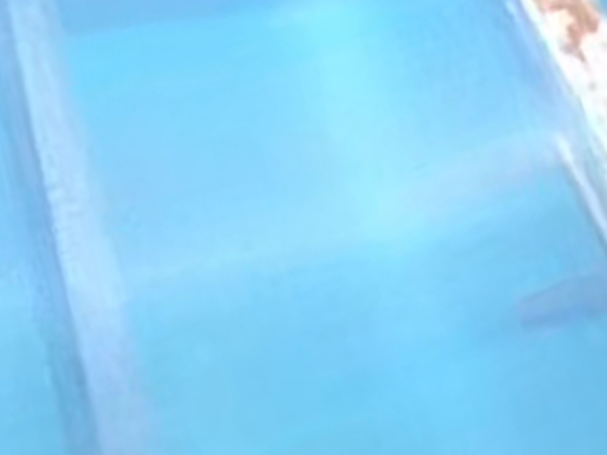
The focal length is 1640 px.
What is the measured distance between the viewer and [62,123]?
0.83 metres

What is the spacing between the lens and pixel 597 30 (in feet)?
2.79

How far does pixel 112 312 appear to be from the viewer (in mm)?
754

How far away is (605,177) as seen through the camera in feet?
2.62
